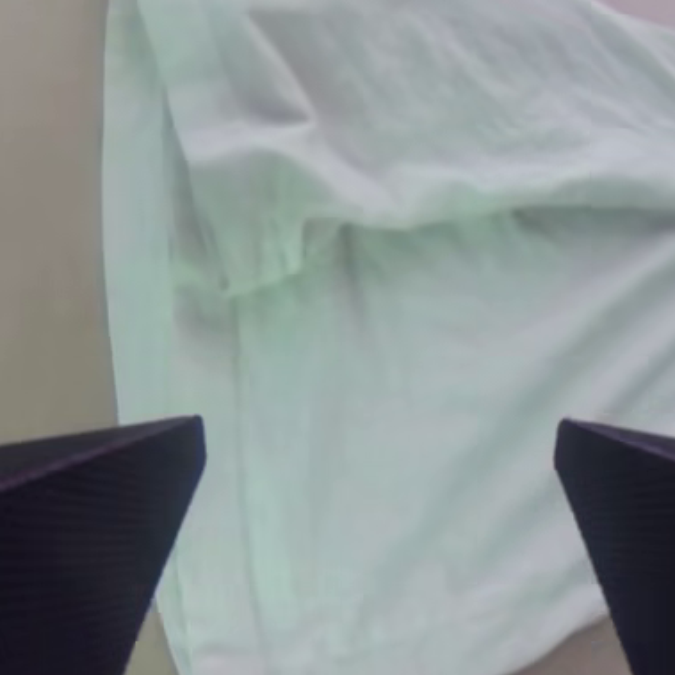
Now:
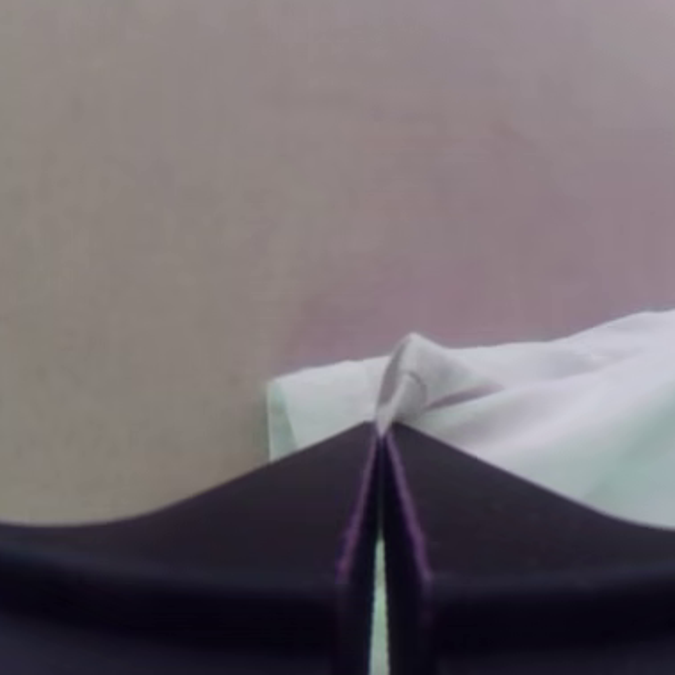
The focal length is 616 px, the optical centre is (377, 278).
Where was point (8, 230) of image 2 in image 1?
out of view
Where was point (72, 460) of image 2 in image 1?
out of view
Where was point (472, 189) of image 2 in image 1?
out of view
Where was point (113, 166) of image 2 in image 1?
out of view
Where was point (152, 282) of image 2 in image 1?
out of view
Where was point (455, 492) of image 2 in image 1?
on the gripper
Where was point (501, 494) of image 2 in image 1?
on the gripper
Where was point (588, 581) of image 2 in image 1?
on the gripper
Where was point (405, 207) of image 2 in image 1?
out of view
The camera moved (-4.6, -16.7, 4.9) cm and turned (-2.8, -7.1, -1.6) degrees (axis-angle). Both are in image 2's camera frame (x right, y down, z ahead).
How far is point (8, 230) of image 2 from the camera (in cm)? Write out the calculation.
In image 1: out of view, so can't triangulate
Estimated depth ≈ 13.6 cm
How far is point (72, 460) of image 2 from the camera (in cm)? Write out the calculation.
In image 1: out of view, so can't triangulate
Estimated depth ≈ 13.2 cm
